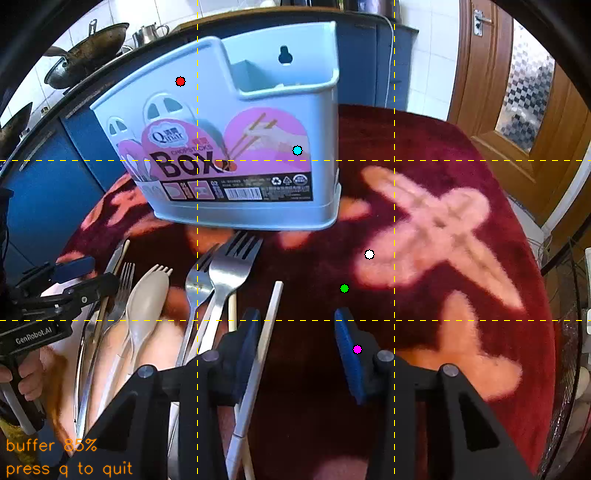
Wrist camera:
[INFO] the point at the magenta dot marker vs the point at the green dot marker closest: the point at the magenta dot marker
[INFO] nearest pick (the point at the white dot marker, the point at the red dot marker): the point at the red dot marker
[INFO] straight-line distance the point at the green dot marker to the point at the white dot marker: 3.2 centimetres
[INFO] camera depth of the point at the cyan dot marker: 11.6 centimetres
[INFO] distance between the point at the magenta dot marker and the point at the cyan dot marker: 10.4 centimetres
